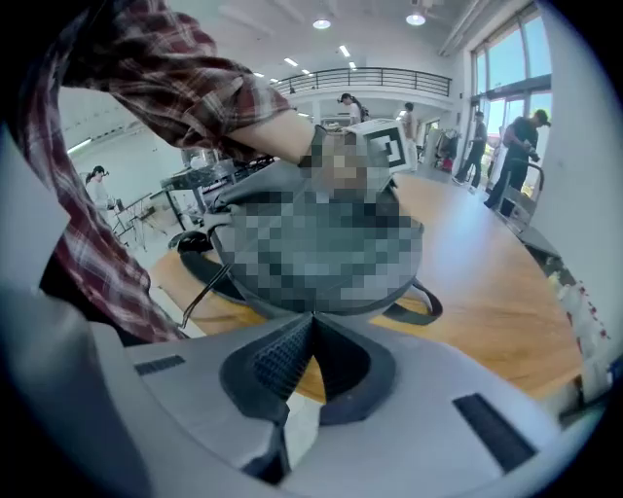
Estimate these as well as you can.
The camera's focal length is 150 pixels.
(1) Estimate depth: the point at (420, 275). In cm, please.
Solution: Around 20.6 centimetres.
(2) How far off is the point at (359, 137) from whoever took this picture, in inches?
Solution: Around 6.1 inches.
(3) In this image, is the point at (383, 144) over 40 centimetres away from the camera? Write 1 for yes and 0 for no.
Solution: 0
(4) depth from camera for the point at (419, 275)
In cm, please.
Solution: Around 20.7 centimetres.
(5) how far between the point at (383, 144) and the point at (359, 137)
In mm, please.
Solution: Around 36 millimetres.
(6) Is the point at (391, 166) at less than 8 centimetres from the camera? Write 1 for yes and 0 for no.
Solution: 0
